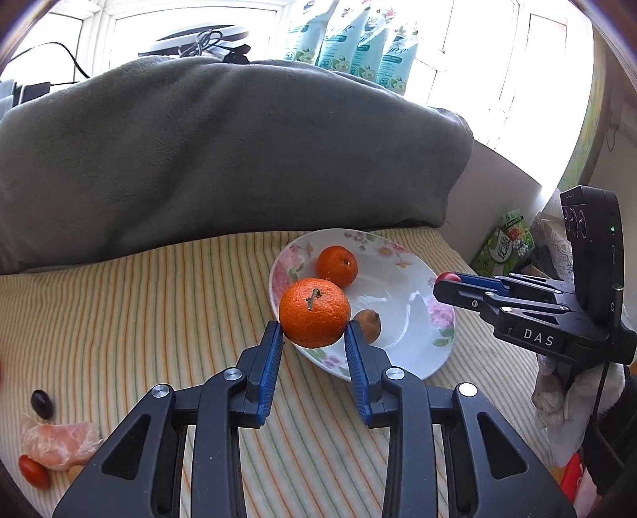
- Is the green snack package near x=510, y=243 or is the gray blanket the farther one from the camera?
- the green snack package
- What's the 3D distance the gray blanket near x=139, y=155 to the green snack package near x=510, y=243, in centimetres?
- 77.4 centimeters
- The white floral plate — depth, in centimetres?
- 20.4 centimeters
